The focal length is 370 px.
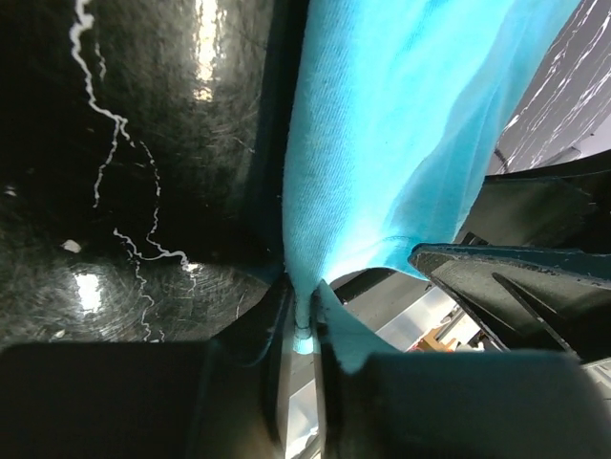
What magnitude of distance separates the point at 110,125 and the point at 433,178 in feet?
0.460

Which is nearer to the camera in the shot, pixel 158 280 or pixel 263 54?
pixel 263 54

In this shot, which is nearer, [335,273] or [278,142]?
[278,142]

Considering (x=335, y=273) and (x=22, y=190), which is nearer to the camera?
(x=22, y=190)

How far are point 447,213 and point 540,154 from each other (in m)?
0.275

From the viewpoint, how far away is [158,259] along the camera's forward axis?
0.101 metres

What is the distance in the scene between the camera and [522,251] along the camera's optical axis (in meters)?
0.152

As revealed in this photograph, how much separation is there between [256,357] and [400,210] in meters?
0.117

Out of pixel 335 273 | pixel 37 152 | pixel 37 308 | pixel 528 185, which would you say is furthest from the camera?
pixel 528 185

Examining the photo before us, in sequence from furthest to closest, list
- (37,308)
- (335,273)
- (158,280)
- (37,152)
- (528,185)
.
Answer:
(528,185)
(335,273)
(158,280)
(37,308)
(37,152)

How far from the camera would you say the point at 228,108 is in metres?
0.083

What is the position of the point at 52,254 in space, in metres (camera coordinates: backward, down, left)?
(-0.078, 0.005, 0.054)

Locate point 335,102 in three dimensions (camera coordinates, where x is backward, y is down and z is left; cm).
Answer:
(-8.8, -3.1, -0.7)

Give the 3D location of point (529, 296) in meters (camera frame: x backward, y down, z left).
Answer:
(-0.157, 0.027, -0.095)

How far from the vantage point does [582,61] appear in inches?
10.00

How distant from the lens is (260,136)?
0.314 feet

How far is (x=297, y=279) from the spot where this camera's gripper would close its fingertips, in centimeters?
2.6

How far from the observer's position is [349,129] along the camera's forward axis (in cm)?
9.4

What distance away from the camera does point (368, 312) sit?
0.305 m

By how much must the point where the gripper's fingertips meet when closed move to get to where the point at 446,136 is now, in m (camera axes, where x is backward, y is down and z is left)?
(-0.004, -0.059, -0.060)

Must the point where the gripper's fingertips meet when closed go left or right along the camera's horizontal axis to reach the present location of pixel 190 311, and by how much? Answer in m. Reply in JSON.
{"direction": "left", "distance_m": 0.039}

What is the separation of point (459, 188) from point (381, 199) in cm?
6.1

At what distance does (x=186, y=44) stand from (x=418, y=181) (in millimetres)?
119

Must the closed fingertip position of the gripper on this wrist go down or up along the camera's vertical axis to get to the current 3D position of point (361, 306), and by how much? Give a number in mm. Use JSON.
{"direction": "down", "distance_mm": 36}

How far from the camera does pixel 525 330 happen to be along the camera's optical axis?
0.562ft

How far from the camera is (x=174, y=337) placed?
5.27 inches

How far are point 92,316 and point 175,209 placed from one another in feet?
0.123
